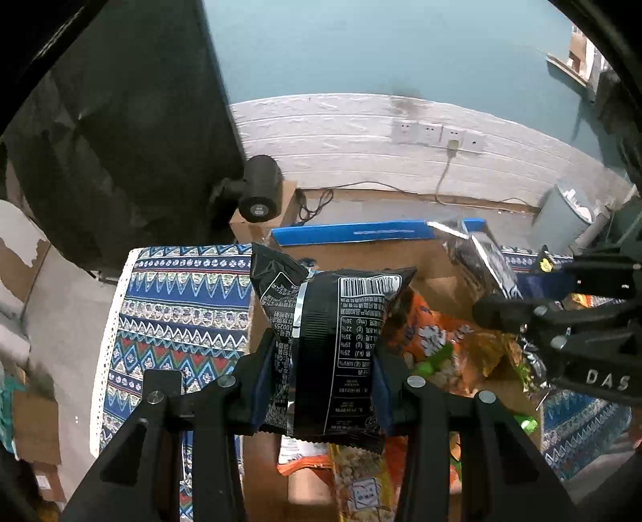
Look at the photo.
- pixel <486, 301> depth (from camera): 0.11 m
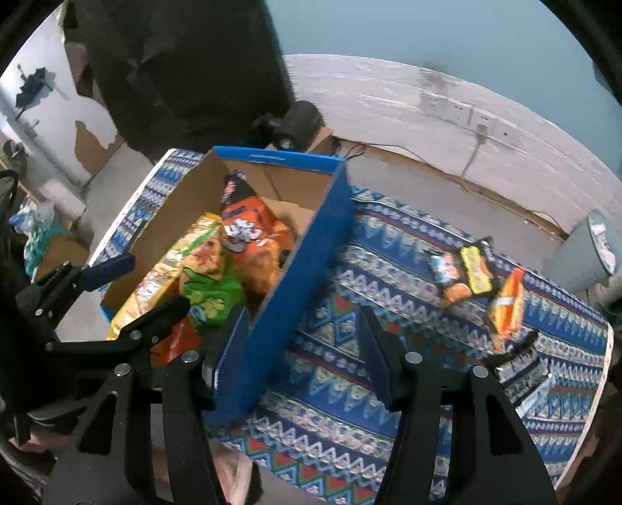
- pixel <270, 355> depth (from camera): 0.23 m
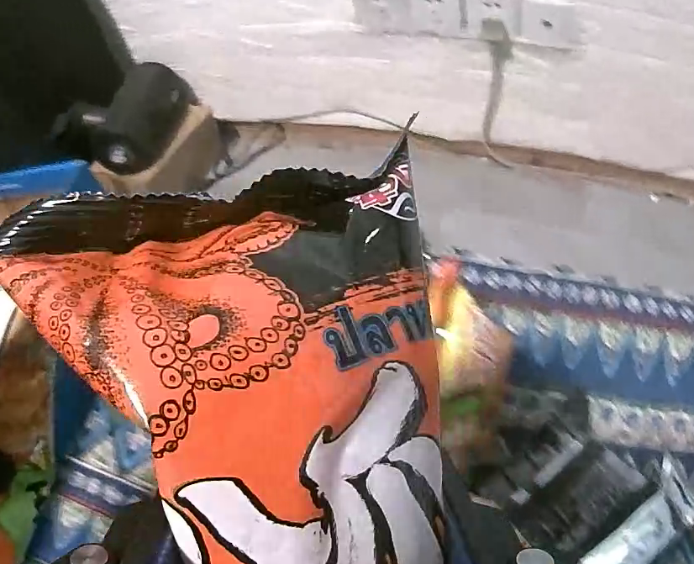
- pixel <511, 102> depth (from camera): 0.83 m
